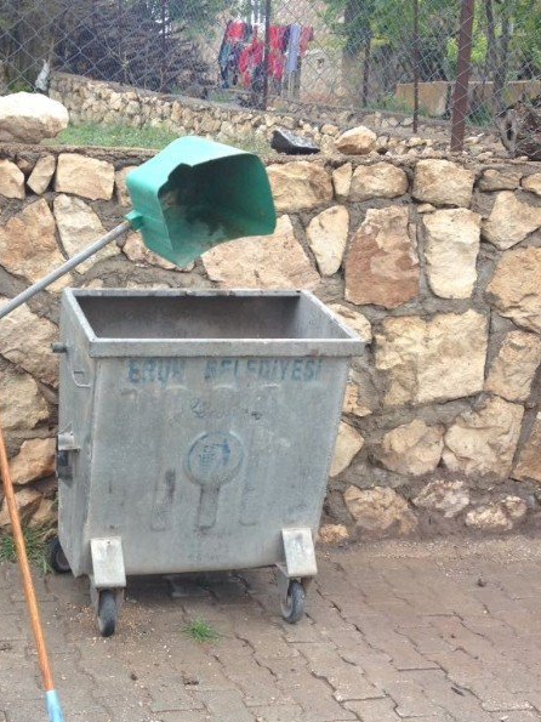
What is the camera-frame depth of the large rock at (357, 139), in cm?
521.1
